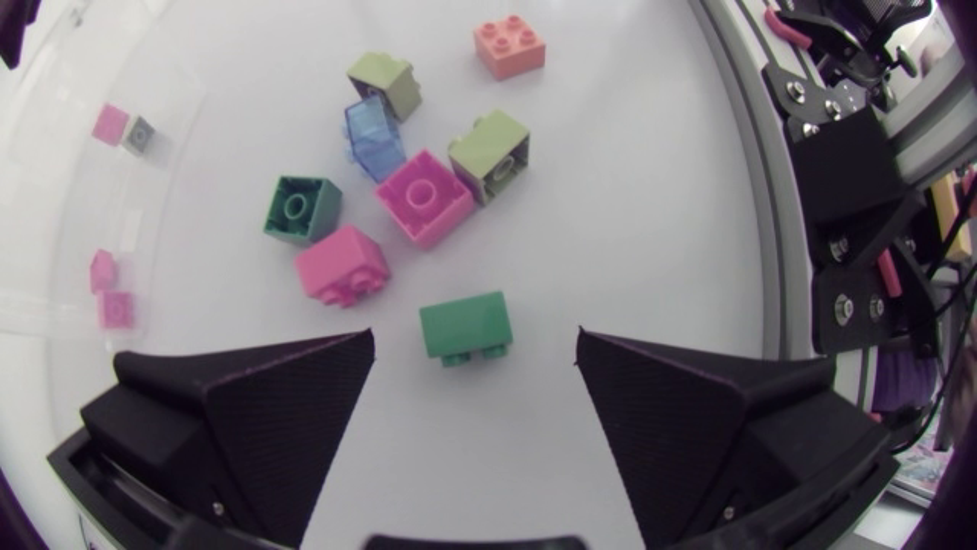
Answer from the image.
Hey, how wide's the green rectangular brick at (464, 330)?
2.1 centimetres

In the real world, how long is the green rectangular brick at (464, 330)?
A) 2.1 centimetres
B) 1.4 centimetres
C) 0.9 centimetres
D) 3.1 centimetres
D

